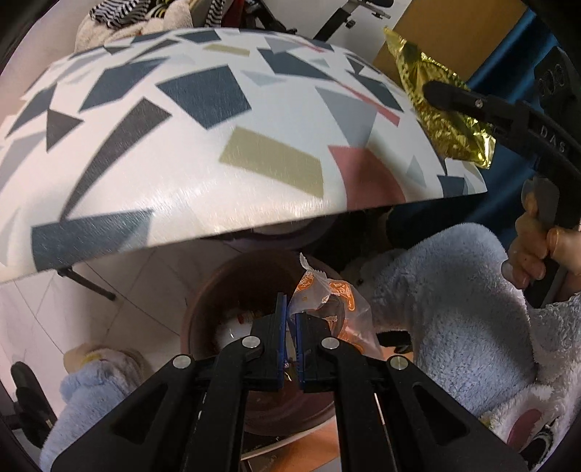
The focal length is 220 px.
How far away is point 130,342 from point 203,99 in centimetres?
60.3

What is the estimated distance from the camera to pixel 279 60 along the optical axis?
28.8 centimetres

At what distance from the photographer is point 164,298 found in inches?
21.02

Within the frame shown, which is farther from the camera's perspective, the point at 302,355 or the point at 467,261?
the point at 467,261

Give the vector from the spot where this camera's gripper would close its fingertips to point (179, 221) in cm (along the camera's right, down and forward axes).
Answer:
(-7.1, -4.8, 0.4)

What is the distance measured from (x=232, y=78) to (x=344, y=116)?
5.94 inches

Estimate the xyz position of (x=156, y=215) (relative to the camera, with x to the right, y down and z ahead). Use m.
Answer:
(-0.087, -0.017, 0.128)

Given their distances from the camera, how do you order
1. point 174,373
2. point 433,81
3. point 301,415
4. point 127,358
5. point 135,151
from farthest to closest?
point 127,358
point 301,415
point 135,151
point 433,81
point 174,373

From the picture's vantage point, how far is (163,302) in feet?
1.735

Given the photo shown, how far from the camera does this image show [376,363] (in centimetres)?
6.9

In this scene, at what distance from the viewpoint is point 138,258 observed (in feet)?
1.815

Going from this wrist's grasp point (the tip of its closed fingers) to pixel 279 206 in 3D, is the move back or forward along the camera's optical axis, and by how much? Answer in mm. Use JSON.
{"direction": "forward", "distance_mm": 32}

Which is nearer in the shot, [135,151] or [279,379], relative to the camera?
[279,379]

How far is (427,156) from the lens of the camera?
0.907 feet

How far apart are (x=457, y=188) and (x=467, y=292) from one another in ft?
0.567

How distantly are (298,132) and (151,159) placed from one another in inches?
5.39

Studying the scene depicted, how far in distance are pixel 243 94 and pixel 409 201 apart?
0.731 ft

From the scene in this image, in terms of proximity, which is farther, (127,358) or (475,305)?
(127,358)

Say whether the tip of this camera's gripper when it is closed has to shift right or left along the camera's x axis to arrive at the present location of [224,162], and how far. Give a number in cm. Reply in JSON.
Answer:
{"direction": "left", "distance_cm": 4.9}

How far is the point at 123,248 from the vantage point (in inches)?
4.62

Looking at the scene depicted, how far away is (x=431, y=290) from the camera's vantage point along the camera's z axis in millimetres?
268

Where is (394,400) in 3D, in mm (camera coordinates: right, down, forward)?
(32, 48, 49)

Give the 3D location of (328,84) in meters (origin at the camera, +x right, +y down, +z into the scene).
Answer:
(0.062, -0.245, 0.283)

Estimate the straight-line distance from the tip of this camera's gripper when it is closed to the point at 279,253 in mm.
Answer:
178

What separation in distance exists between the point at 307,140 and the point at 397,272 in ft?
0.895

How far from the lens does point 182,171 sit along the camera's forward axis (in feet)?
0.474

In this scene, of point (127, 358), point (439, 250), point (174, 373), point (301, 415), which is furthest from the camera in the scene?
point (127, 358)
